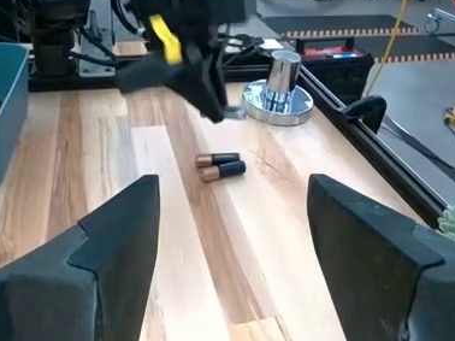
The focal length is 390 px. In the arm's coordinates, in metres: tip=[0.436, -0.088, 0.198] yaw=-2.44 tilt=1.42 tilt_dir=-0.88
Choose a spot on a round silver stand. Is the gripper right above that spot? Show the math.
Round silver stand: at (279, 94)
Spot straight below the gripper: below the picture
Error right in the picture ≈ 0.115 m
Error up in the picture ≈ 0.400 m
Picture right, in the arm's axes = (cos(yaw), sin(yaw)) = (cos(-2.44), sin(-2.44)) = (-0.764, -0.645)
Picture up, in the arm's axes = (-sin(yaw), cos(yaw)) = (0.645, -0.764)
Move = error right * picture right + error up * picture up = 0.115 * (-0.764, -0.645) + 0.400 * (0.645, -0.764) = (0.170, -0.380) m
Goal = tip + move = (0.436, -0.088) + (0.170, -0.380) = (0.606, -0.468) m
Distance to move = sqrt(0.170^2 + (-0.380)^2) = 0.416 m
Lined up (within 0.02 m)? 0.416 >= 0.02, so no
